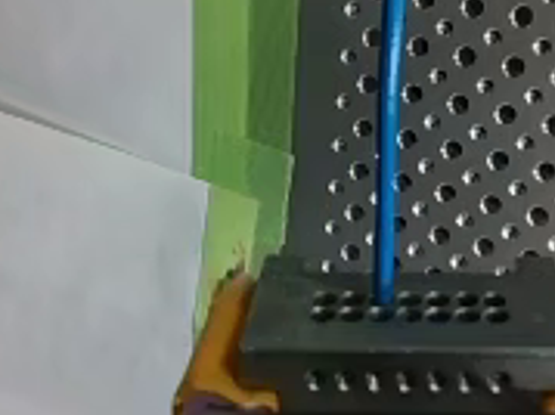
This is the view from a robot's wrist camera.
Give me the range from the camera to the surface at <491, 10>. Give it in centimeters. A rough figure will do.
about 35cm

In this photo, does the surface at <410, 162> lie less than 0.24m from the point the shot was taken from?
no

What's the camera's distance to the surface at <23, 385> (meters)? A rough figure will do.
about 0.57m

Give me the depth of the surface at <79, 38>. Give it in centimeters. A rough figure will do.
about 45cm

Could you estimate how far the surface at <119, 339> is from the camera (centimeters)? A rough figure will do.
about 51cm

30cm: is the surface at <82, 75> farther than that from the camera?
yes

